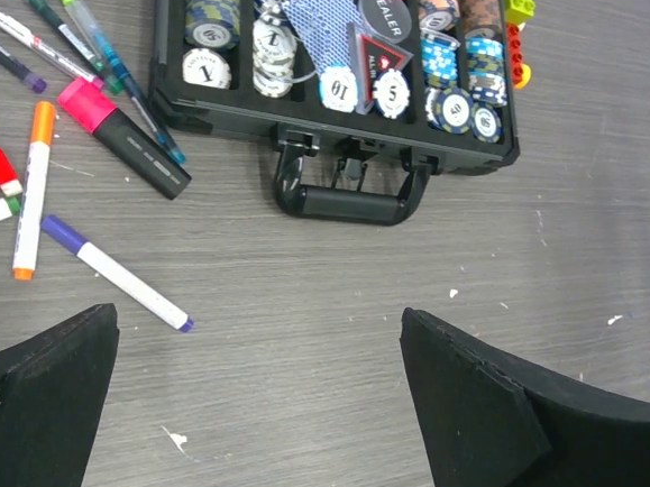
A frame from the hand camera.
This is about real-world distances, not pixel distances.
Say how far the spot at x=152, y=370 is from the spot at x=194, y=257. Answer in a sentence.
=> The spot at x=152, y=370 and the spot at x=194, y=257 sit about 8.6 centimetres from each other.
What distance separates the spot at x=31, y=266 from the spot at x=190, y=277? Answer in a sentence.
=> The segment joining the spot at x=31, y=266 and the spot at x=190, y=277 has a length of 10.6 centimetres.
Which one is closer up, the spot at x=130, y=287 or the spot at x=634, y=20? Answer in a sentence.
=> For the spot at x=130, y=287 versus the spot at x=634, y=20, closer to the camera is the spot at x=130, y=287.
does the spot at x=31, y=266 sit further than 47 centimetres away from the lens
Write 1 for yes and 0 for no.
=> 0
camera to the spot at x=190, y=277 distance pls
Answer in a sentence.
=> From the lens, the spot at x=190, y=277 is about 34.6 centimetres away.
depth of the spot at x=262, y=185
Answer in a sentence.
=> From the viewpoint of this photo, the spot at x=262, y=185 is 38.8 centimetres away.
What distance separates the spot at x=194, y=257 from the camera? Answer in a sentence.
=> The camera is separated from the spot at x=194, y=257 by 35.0 centimetres.
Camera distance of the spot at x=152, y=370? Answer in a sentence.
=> The image puts the spot at x=152, y=370 at a depth of 32.1 centimetres.
